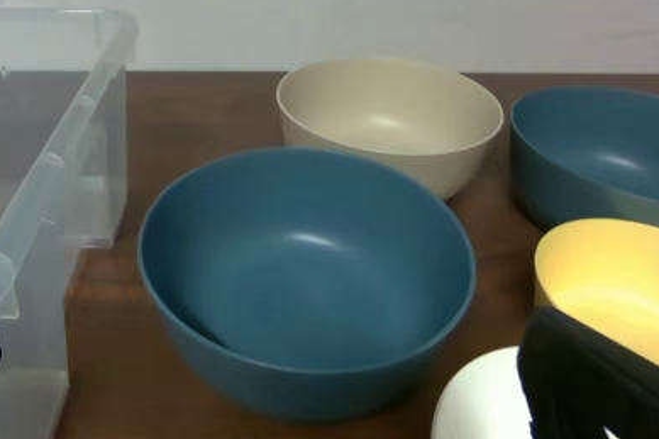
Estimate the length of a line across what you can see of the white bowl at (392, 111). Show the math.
Actual size ≈ 16.1 cm
Edges: (285, 77), (486, 148)
Size in the image = sqrt((486 - 285)^2 + (148 - 77)^2) = 213 px
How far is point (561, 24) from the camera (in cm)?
57.5
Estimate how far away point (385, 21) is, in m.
0.568
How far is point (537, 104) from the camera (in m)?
0.421
